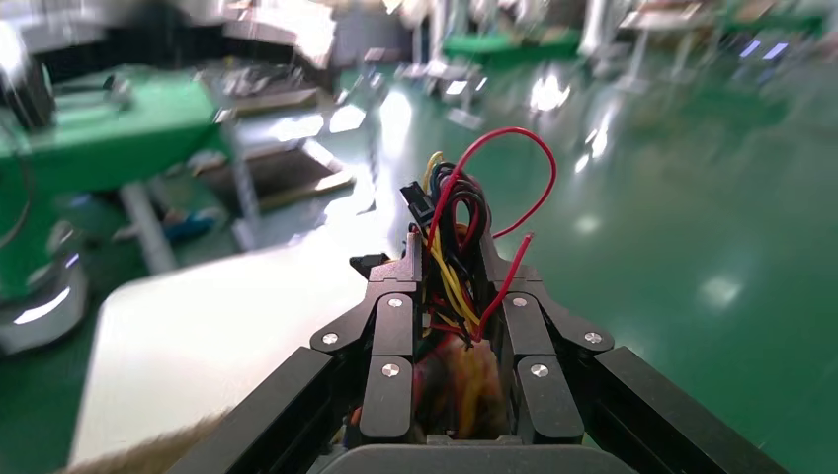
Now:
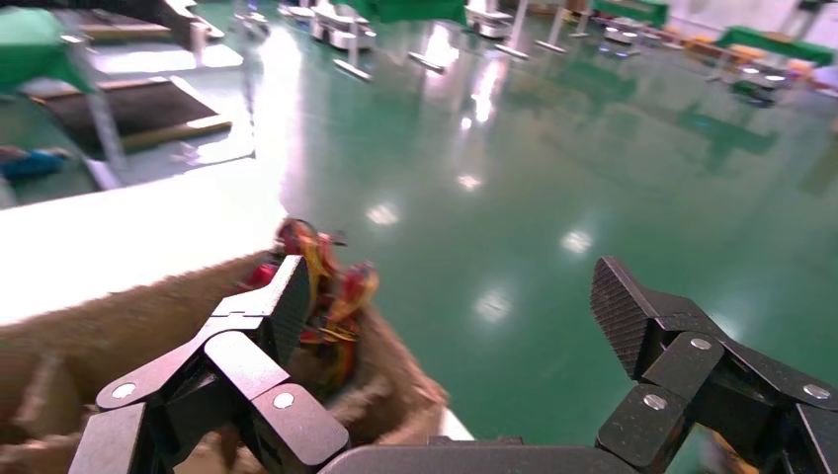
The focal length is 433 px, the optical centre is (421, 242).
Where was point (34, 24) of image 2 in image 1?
[198, 104]
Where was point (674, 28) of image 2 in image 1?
[834, 38]
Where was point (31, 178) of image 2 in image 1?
[187, 240]
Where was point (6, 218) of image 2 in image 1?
[161, 285]
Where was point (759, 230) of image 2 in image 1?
out of view
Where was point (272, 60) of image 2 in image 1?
[388, 120]
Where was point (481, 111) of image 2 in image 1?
[597, 151]
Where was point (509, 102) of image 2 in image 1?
[627, 139]
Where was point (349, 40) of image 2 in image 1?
[462, 92]
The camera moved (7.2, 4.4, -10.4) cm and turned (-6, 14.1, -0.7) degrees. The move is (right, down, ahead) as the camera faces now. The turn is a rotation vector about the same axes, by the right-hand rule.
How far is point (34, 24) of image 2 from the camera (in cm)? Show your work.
In image 1: (198, 104)
Lens distortion: small
Without the rotation = (198, 104) rotated by (6, -14.1, 0.7) degrees = (27, 16)
Disparity in y = 16 - 24 = -8 px, too small to triangulate
Depth by eye ≈ 114.6 cm
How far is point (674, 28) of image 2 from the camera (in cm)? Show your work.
In image 1: (834, 38)
Lens distortion: small
Without the rotation = (834, 38) rotated by (6, -14.1, 0.7) degrees = (683, 26)
Disparity in x = 683 - 674 = 9 px, too small to triangulate
Depth by eye ≈ 660.9 cm
